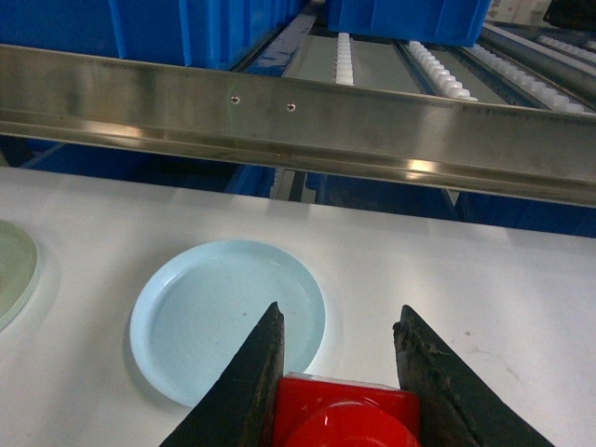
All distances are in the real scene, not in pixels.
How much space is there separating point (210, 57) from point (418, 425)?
1.217 feet

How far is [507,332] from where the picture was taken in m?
0.393

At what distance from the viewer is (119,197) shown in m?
0.483

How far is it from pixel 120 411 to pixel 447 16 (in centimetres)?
87.7

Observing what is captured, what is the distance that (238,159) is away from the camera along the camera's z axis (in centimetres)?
42.2

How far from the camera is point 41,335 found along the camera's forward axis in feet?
1.129

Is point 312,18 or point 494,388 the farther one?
point 312,18

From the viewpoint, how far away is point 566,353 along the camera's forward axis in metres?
0.381

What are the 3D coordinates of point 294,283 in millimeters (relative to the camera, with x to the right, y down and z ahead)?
(-11, 58, 403)

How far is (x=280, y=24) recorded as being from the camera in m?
0.665

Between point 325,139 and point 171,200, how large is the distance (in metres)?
0.225

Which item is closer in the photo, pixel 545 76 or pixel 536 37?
pixel 545 76

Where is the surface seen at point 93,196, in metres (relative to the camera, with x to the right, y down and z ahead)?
(-0.275, -0.043, 0.481)

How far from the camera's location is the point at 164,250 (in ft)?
1.398

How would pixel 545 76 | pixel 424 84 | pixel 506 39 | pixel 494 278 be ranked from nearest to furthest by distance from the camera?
pixel 494 278 → pixel 424 84 → pixel 545 76 → pixel 506 39

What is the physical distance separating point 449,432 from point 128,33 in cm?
40.5

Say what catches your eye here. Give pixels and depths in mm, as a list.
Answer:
- red block (346, 415): 69 mm
- steel rail (298, 115): 379 mm
- pale-blue plate (215, 321): 365 mm
- white table (484, 280): 440 mm

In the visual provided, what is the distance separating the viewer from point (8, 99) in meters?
0.397
